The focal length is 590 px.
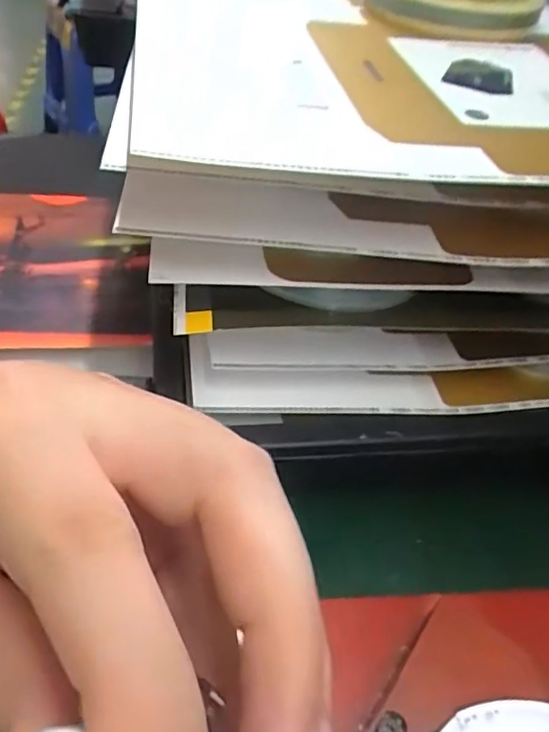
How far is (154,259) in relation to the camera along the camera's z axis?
0.854ft

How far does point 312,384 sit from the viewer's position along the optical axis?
339mm

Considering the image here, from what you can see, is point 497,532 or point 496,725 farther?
point 497,532

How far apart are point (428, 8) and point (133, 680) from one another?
0.408 meters

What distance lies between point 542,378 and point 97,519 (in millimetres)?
329

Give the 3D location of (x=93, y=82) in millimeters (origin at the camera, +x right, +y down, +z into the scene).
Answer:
(-593, -930, 1904)

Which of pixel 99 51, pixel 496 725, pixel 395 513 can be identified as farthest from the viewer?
pixel 99 51

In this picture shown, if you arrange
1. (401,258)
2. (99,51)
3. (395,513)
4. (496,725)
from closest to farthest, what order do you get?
(496,725) → (401,258) → (395,513) → (99,51)

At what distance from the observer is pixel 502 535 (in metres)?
0.395

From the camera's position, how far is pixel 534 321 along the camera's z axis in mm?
330

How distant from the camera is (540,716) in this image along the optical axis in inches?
8.84

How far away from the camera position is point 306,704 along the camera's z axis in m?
0.101

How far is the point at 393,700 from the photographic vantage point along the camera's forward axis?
0.227m

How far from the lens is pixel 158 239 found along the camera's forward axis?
25.0 cm

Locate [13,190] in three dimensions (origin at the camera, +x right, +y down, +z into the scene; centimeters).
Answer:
(-28.8, -19.3, 64.1)

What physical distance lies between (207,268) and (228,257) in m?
0.011

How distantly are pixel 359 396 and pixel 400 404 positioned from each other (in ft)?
0.080

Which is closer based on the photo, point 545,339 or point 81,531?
point 81,531

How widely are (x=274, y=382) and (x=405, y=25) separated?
0.244m

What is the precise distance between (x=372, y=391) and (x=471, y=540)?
133 millimetres

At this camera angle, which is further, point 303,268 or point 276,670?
point 303,268

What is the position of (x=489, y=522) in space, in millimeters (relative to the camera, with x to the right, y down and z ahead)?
(140, 102, 391)

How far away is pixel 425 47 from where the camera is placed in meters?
0.359
